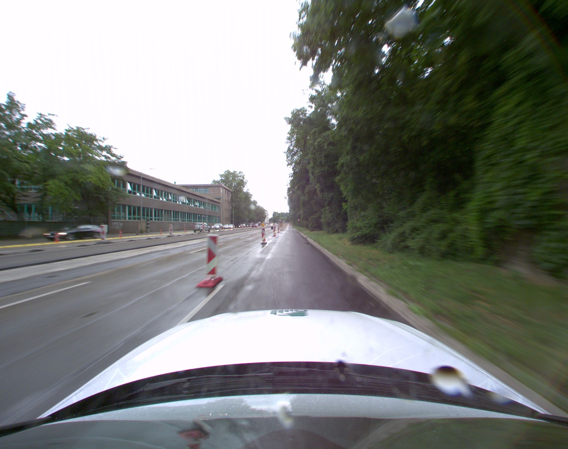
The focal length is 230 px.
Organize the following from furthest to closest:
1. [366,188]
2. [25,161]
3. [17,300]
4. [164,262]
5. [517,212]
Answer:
[25,161], [366,188], [164,262], [517,212], [17,300]

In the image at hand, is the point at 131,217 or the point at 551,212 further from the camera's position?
the point at 131,217

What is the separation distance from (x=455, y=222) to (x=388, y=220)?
540 centimetres

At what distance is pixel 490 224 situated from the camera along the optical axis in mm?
6086

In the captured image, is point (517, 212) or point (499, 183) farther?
point (499, 183)

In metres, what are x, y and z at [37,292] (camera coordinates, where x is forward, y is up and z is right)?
(5.16, -1.49, -5.50)

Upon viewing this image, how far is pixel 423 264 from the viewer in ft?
20.5

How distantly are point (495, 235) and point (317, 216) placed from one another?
33.1 m

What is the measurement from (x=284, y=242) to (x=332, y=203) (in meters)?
6.66

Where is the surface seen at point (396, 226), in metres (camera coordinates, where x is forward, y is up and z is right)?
(10.62, -0.06, 5.29)

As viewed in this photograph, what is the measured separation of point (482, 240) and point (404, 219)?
13.3ft

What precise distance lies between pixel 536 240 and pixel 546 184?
1.21 meters

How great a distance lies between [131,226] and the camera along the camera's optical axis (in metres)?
38.5

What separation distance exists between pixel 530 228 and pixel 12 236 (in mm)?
36236

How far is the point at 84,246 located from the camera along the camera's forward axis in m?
15.2

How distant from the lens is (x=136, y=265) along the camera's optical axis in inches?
337

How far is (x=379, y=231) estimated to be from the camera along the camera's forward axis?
1306cm

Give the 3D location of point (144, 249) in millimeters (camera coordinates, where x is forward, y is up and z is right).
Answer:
(14127, -1516, -8565)

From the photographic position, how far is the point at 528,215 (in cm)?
511

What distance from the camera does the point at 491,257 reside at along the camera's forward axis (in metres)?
6.34

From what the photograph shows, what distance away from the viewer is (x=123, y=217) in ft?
120

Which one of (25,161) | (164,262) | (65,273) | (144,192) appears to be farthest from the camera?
(144,192)

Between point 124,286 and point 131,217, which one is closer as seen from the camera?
point 124,286
